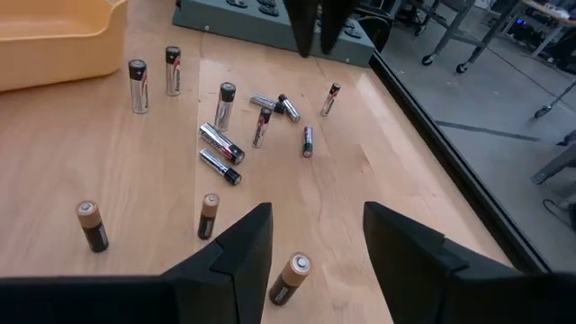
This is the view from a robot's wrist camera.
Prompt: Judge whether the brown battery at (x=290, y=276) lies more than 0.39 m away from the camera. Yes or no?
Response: no

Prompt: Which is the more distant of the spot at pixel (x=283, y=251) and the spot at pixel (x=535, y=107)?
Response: spot at pixel (x=535, y=107)

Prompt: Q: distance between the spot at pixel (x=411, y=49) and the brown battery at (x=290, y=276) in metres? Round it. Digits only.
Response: 3.97

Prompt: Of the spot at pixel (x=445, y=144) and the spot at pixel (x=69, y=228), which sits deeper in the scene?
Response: spot at pixel (x=445, y=144)

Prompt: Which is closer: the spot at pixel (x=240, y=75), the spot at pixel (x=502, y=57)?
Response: spot at pixel (x=240, y=75)

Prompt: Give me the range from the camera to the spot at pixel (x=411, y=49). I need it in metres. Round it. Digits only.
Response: 3.55

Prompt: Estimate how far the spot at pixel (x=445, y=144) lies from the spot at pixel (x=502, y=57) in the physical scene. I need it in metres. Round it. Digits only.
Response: 5.59

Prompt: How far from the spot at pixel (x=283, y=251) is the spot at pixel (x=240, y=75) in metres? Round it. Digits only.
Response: 0.25

